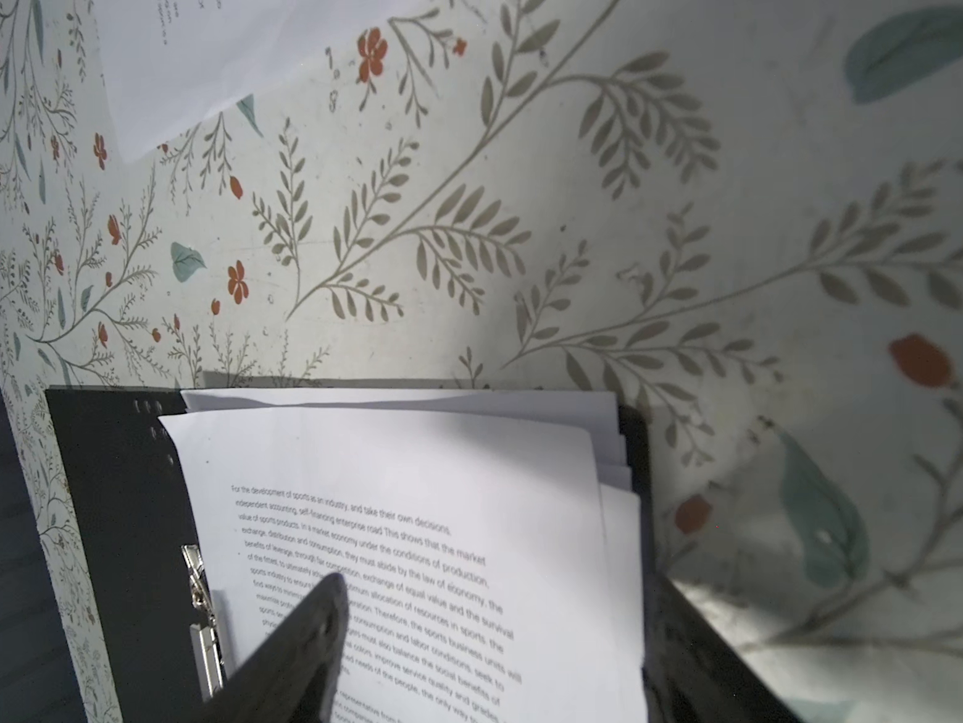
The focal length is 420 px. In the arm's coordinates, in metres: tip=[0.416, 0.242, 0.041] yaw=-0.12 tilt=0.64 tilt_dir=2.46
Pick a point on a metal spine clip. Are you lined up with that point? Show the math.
Metal spine clip: at (205, 633)
Going straight down, the gripper lands at: (541, 541)
Offset right in the image ≈ -0.166 m
Offset up in the image ≈ -0.085 m
Image right, in the arm's axes = (cos(yaw), sin(yaw)) = (cos(-0.12), sin(-0.12)) = (0.993, -0.120)
Image up, in the arm's axes = (-sin(yaw), cos(yaw)) = (0.120, 0.993)
Move = offset right × image right + offset up × image up = -0.166 × (0.993, -0.120) + (-0.085) × (0.120, 0.993) = (-0.175, -0.064) m
Target = tip + move = (0.416, 0.242) + (-0.175, -0.064) = (0.241, 0.178) m
Distance to move = √((-0.175)² + (-0.064)²) = 0.186 m
Lined up (within 0.02 m)? 0.186 ≥ 0.02, so no
